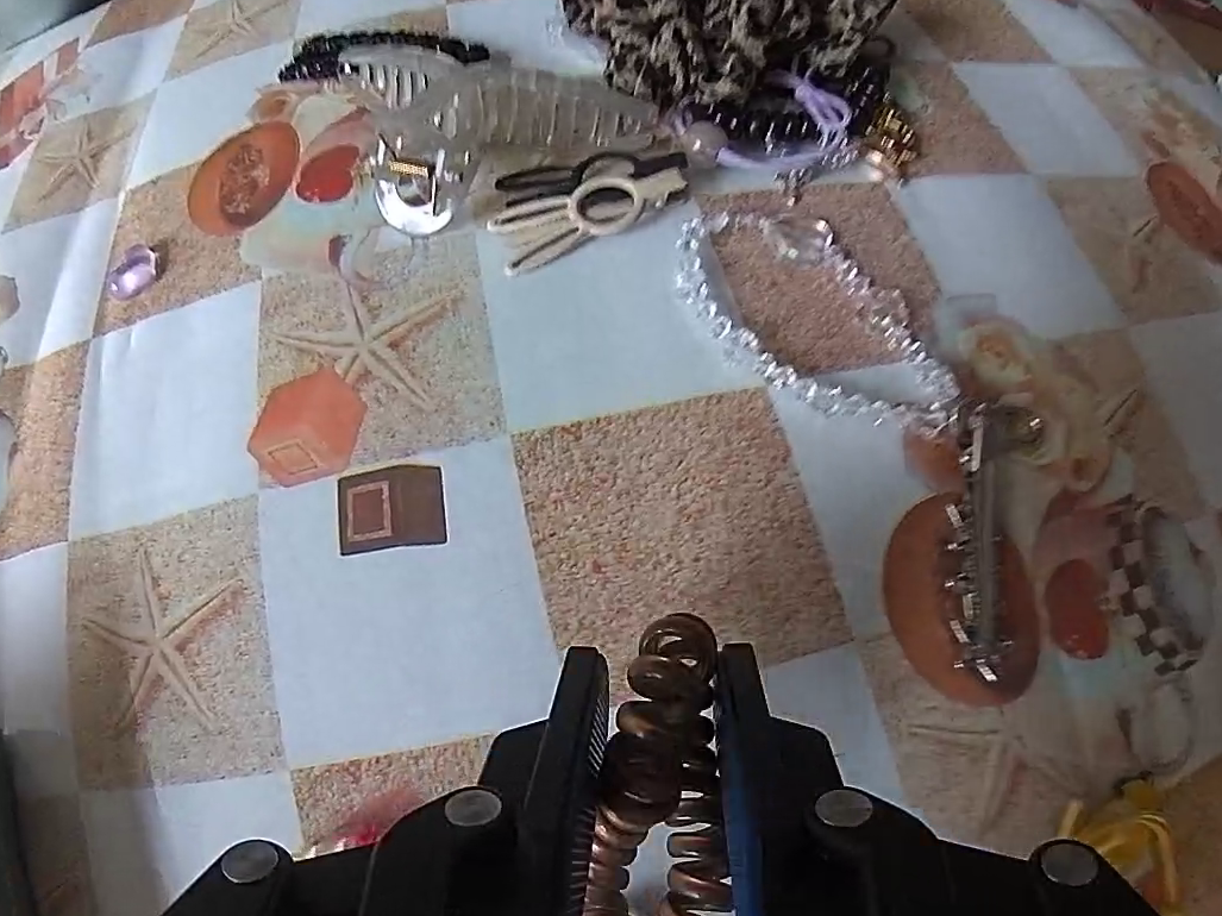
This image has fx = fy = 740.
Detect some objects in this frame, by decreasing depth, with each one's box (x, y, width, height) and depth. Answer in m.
purple hair tie: [678, 70, 174, 101], 0.202 m
clear beaded headband: [676, 212, 287, 226], 0.195 m
purple gem: [106, 244, 55, 57], 0.182 m
silver hair clip: [945, 401, 97, 283], 0.175 m

